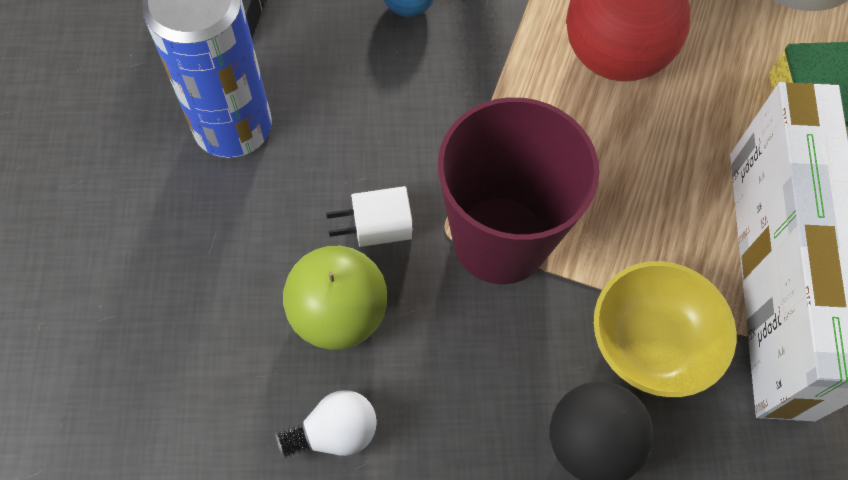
What's the depth to the cup seen at <514, 185>?
(A) 569mm (B) 1013mm
A
What's nearer the camera in this picture, the bulb seen at <332, 427> or the point at <607, 172>?
(A) the point at <607, 172> (B) the bulb seen at <332, 427>
B
How far back from the lens is the bowl seen at <665, 329>?
(A) 923mm (B) 1552mm (C) 2609mm (D) 549mm
D
Need depth of the point at <618, 68> from the camera.
(A) 267mm (B) 585mm (C) 122mm (D) 1282mm
B
How far off is the bulb seen at <332, 427> from the point at <607, 172>?
(A) 250mm (B) 153mm
A
